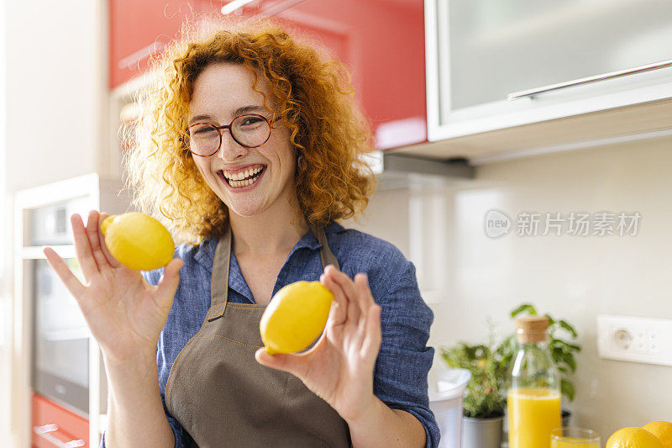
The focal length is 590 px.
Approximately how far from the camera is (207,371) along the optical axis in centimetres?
88

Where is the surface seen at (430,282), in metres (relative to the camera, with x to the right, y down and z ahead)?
(0.25, 0.16, 1.59)

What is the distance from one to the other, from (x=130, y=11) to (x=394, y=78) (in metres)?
1.23

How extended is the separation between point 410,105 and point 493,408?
0.66m

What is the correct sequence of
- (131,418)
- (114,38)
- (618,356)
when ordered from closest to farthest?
(131,418)
(618,356)
(114,38)

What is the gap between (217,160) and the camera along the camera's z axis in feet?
2.93

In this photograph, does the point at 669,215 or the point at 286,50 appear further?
the point at 669,215

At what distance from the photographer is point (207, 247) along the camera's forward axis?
40.4 inches

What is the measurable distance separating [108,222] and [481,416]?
86cm

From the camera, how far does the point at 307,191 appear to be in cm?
100

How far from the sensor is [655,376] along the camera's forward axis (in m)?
1.17

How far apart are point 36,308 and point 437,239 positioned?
1.44 metres

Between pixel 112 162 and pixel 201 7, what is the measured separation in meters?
1.05

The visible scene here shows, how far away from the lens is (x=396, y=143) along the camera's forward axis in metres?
1.23

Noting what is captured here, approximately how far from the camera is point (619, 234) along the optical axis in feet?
4.04

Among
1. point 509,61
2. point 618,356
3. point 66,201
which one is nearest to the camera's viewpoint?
point 509,61

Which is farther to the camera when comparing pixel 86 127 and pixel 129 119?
pixel 86 127

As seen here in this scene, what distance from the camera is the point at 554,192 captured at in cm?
133

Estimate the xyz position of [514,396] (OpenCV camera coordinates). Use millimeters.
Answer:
(347, 335, 1155)

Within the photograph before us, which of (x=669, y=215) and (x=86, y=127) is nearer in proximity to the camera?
(x=669, y=215)

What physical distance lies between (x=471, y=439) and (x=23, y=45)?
87.0 inches

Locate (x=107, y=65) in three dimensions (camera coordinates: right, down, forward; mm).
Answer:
(-870, -600, 2258)

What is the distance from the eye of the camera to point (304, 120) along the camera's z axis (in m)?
0.97
